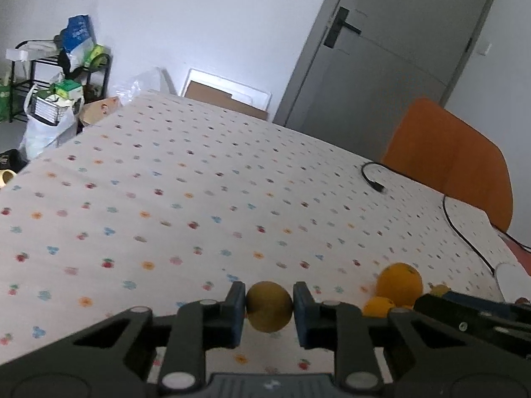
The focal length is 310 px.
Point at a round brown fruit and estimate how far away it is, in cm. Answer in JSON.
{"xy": [268, 305], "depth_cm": 13.2}
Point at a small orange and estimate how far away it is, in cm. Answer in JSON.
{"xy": [379, 305], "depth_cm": 20.4}
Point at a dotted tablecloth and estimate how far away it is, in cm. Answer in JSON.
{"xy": [190, 204], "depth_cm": 25.1}
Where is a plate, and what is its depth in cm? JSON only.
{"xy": [520, 281], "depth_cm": 31.9}
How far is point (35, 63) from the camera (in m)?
1.342
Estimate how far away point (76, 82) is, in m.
1.345
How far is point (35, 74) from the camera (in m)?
1.390
